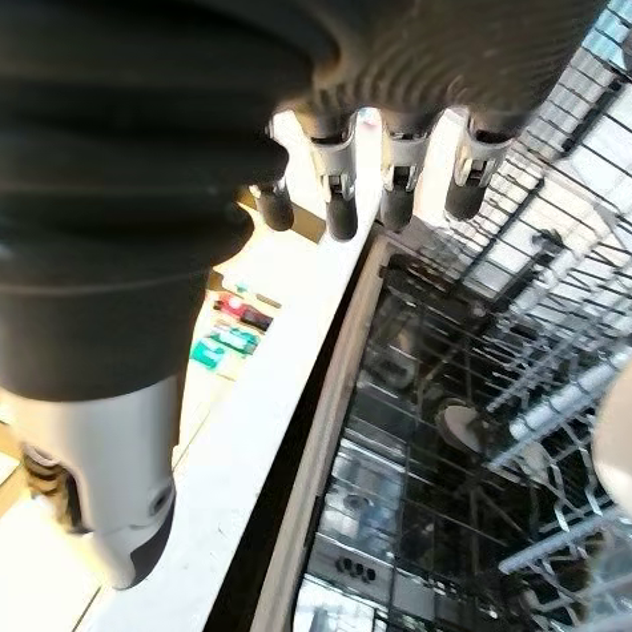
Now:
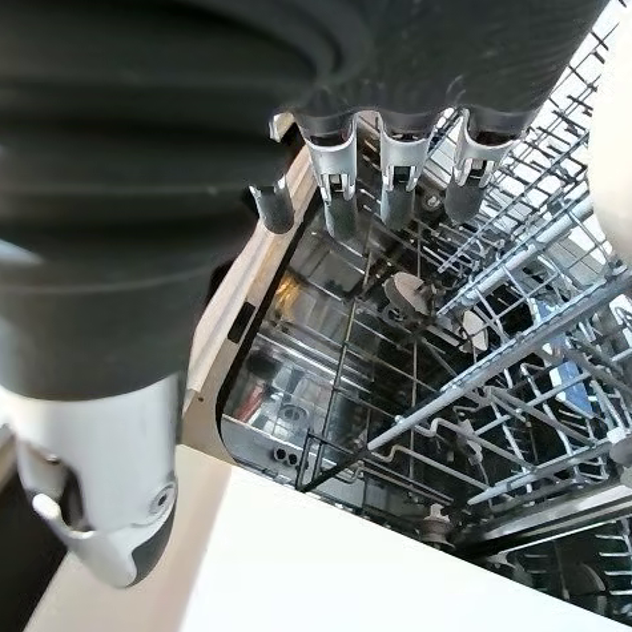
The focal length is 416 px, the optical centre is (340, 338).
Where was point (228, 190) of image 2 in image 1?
on the gripper
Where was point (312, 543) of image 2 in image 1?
out of view
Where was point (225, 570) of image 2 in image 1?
out of view
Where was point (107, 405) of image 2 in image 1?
on the gripper
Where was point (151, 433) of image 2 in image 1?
on the gripper
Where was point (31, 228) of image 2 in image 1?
on the gripper
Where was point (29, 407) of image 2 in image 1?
on the gripper
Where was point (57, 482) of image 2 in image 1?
on the gripper
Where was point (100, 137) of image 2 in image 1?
on the gripper
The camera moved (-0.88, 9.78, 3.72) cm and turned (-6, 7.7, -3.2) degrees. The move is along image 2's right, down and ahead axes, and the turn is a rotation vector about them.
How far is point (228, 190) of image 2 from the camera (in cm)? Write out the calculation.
Same point in image 1: it moves with the camera, so can't triangulate
Depth by eye: about 5.9 cm
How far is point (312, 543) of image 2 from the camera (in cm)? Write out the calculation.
Same point in image 1: out of view, so can't triangulate
Depth by eye: about 14.7 cm
